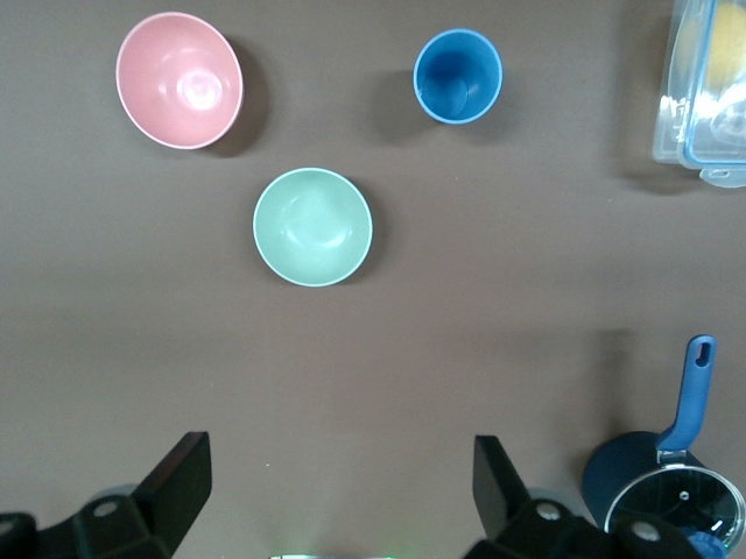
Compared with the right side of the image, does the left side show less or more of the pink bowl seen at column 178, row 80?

More.

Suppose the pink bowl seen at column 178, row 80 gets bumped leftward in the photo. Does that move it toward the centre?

No.

